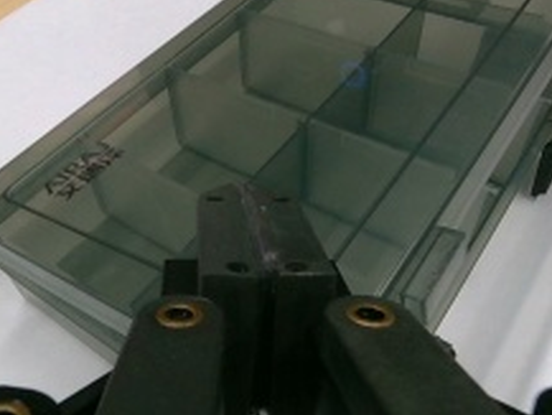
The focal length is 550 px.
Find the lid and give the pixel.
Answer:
(329,92)

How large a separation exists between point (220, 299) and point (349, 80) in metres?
0.144

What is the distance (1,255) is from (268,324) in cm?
11.0

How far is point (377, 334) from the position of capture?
0.074m

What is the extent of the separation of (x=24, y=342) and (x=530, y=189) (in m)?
0.196

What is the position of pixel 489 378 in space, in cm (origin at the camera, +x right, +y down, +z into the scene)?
(6.4, 5.2, 17.4)

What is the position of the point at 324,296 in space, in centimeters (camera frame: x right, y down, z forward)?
(0.7, 1.3, 8.4)

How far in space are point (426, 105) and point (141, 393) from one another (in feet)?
0.613

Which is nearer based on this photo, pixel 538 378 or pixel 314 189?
pixel 538 378

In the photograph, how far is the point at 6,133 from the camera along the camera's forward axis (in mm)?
257

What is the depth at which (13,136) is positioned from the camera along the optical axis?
0.256 meters

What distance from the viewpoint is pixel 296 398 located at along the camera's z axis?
3.39 inches

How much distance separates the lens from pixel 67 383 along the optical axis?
17.1 centimetres

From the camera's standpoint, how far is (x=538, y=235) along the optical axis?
8.30 inches

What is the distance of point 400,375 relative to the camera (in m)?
0.066

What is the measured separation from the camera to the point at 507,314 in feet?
0.619

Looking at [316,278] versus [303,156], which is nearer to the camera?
[316,278]

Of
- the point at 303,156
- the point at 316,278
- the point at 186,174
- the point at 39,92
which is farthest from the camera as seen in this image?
the point at 39,92
